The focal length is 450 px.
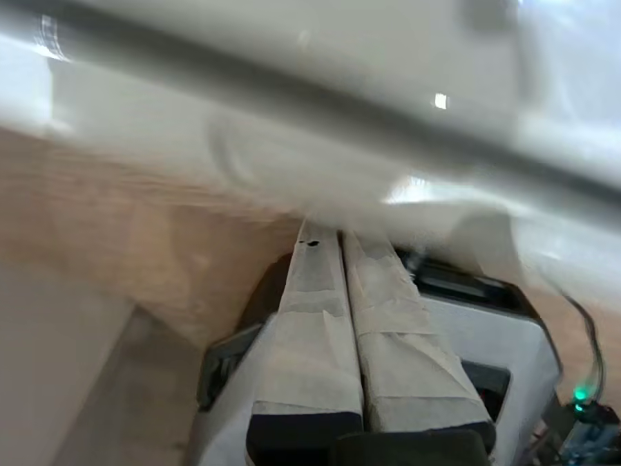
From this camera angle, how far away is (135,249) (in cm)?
86.1

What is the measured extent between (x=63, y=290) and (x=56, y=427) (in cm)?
30.9

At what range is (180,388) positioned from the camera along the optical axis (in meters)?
1.060

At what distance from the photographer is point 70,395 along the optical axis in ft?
2.330

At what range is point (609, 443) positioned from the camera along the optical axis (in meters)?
1.041

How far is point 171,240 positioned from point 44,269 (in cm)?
28.3

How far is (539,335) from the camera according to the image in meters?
0.594

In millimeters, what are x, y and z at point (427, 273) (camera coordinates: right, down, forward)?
(153, 54, 598)

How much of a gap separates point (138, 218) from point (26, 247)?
25.1 cm

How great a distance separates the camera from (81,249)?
2.841ft

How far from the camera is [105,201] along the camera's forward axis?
812mm

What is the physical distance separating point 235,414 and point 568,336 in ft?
2.290

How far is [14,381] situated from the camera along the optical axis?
700 millimetres

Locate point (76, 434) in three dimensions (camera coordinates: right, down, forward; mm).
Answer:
(-372, 320, 697)

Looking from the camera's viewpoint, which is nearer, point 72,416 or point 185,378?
point 72,416

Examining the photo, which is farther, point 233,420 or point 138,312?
point 138,312

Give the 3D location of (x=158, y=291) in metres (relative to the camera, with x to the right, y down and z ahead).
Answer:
(-0.311, 0.120, 0.911)

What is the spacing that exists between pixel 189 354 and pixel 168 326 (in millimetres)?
88

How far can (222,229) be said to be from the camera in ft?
2.720

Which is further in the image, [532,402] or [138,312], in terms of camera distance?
[138,312]

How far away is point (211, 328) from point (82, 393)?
0.958ft
